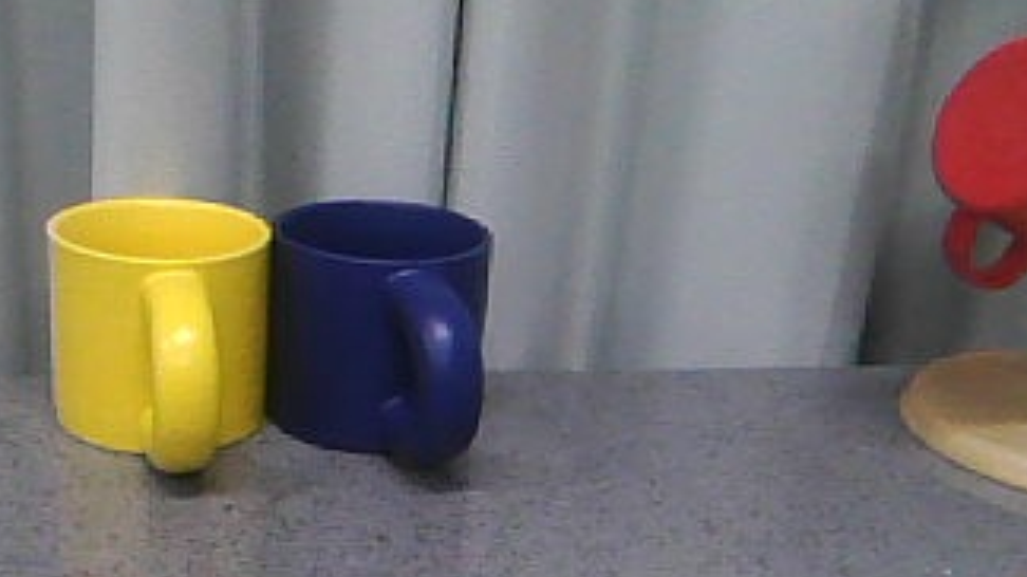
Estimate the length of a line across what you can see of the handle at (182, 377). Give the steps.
Real span ≈ 7.4 cm
Opposite edges: (182, 271), (182, 470)
Apparent span = 470 − 271 = 199 px
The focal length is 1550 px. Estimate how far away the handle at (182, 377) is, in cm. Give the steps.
Distance from the camera = focal length × real span ÷ apparent span = 1550 × 7.4 ÷ 199 = 57.6 cm
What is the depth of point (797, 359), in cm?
73.4
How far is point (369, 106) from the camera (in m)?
0.653
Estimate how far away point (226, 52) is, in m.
0.643
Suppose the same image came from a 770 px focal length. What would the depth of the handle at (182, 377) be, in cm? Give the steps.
Distance from the camera = focal length × real span ÷ apparent span = 770 × 7.4 ÷ 199 = 28.6 cm
